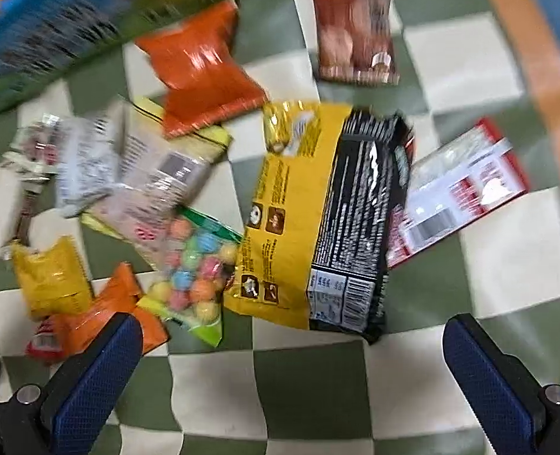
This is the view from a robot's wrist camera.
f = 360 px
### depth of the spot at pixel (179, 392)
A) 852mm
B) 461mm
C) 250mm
C) 250mm

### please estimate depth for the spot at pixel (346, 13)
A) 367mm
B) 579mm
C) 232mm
C) 232mm

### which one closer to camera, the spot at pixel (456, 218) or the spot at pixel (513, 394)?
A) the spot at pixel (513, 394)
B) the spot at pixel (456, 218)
A) the spot at pixel (513, 394)

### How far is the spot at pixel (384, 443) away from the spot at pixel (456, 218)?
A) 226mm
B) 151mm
B) 151mm

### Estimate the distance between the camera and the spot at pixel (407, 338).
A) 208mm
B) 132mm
A) 208mm

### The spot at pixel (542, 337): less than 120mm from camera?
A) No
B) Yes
A) No

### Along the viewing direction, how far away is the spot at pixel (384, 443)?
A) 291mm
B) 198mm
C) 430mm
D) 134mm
B) 198mm

